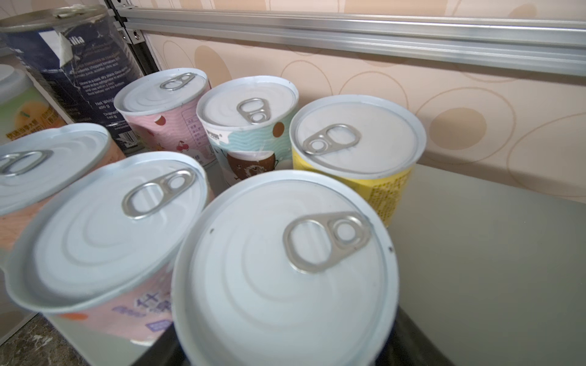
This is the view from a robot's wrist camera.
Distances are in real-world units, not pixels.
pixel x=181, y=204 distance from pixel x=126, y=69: 7 inches
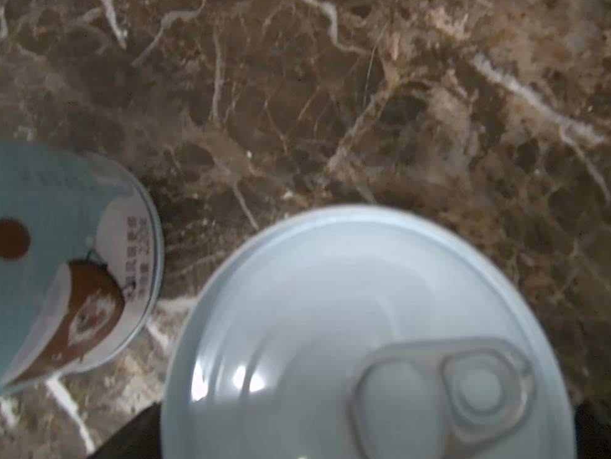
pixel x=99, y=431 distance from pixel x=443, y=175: 6 inches
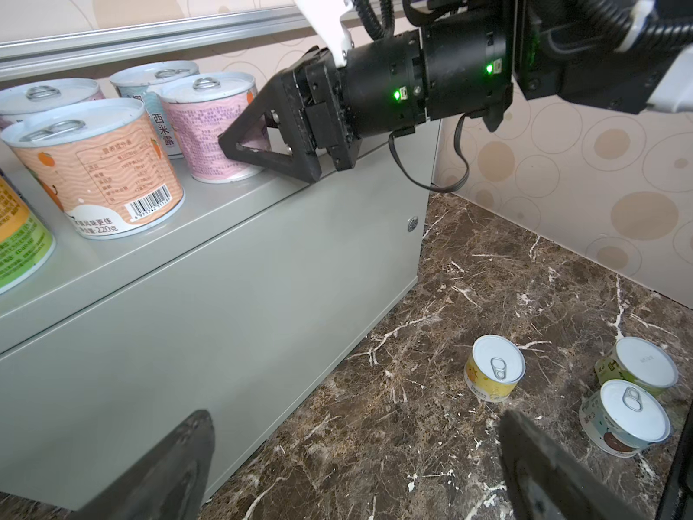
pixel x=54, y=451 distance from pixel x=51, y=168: 7 inches
